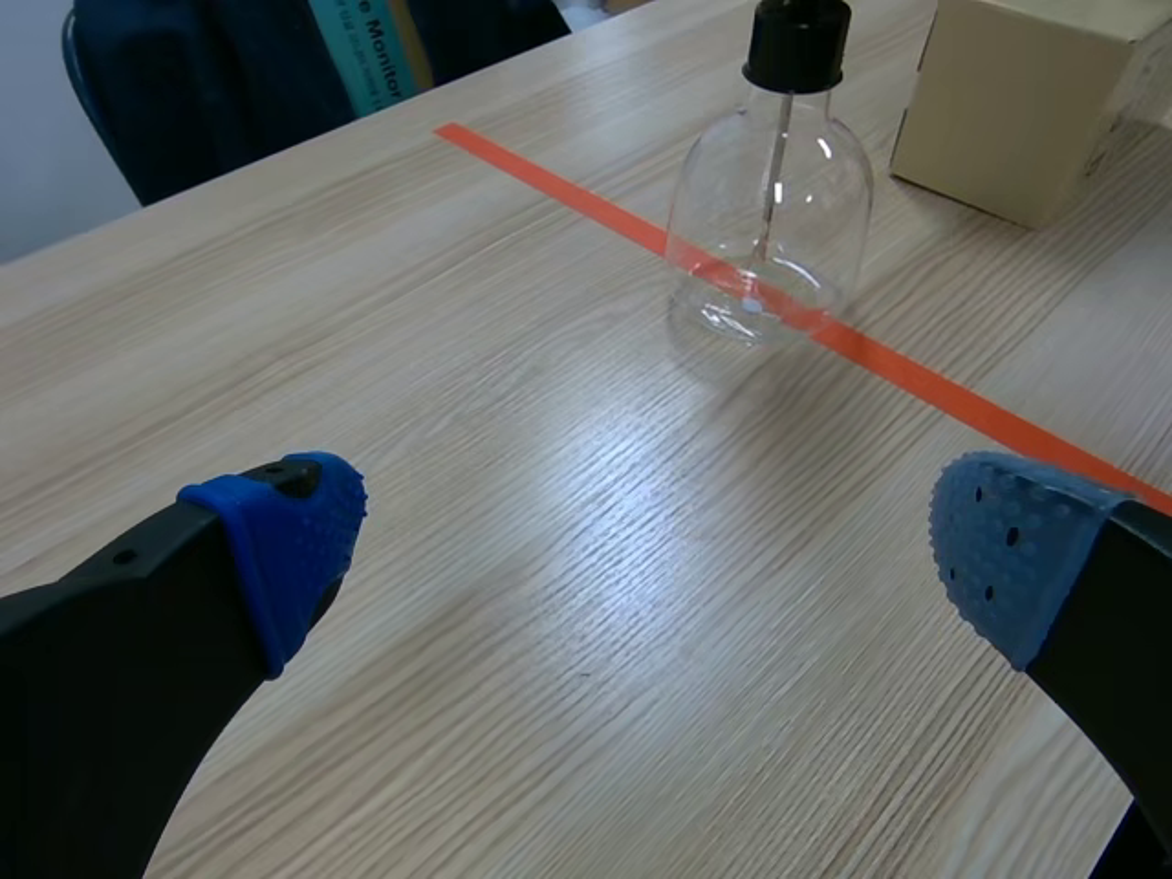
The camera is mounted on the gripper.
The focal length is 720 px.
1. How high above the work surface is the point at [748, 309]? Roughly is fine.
2 cm
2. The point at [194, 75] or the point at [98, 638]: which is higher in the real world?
The point at [98, 638]
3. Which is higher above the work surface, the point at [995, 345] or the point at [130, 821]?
The point at [130, 821]
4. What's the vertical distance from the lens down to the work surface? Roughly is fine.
24 cm
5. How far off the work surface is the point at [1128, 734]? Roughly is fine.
16 cm
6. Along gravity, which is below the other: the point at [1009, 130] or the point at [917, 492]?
The point at [917, 492]
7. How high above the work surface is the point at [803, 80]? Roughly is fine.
12 cm
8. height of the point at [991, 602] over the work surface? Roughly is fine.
15 cm
